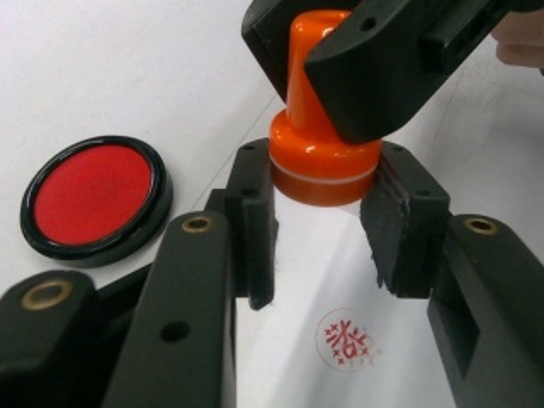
3D distance between the surface at [72, 16] and the surface at [21, 240]: 190 mm.
3D distance between the surface at [111, 165] and the surface at [255, 70]: 104 mm.
3D distance between the surface at [4, 357] and the surface at [456, 344]: 75 mm.
